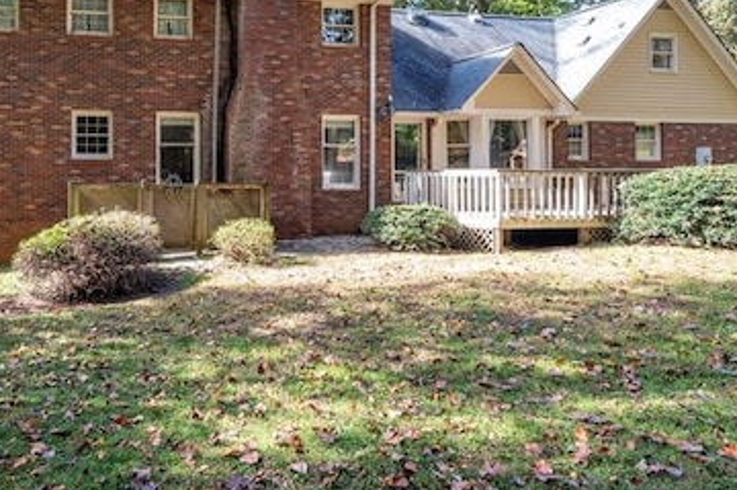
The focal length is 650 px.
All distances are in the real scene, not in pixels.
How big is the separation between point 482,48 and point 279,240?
9.12m

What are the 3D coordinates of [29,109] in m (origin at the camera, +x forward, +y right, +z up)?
(12.79, -7.25, 2.88)

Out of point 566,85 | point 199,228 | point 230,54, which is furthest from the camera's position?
point 566,85

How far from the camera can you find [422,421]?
4.96 meters

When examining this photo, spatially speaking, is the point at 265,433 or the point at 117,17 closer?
the point at 265,433

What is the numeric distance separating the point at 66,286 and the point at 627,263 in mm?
8791

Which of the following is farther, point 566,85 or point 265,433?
point 566,85

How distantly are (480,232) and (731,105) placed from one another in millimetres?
10476

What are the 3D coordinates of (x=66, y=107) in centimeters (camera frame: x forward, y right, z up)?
(1309, -655, 297)

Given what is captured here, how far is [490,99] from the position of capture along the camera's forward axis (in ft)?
52.6

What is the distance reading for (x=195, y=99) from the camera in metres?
14.3

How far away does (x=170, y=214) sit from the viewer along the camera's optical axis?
12.1 metres

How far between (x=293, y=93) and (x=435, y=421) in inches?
419

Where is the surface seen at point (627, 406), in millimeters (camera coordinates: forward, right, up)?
(5311, 1878, -1185)

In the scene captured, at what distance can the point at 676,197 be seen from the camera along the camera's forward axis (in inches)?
517

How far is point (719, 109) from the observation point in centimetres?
1975

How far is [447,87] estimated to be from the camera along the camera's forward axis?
17.1 meters

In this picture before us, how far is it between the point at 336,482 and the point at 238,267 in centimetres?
710

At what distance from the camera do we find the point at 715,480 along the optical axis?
432cm

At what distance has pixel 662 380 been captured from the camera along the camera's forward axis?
5900 mm

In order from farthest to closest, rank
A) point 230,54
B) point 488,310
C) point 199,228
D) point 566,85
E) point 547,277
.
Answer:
point 566,85 → point 230,54 → point 199,228 → point 547,277 → point 488,310

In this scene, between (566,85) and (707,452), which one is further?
(566,85)

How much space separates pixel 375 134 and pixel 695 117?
956 centimetres
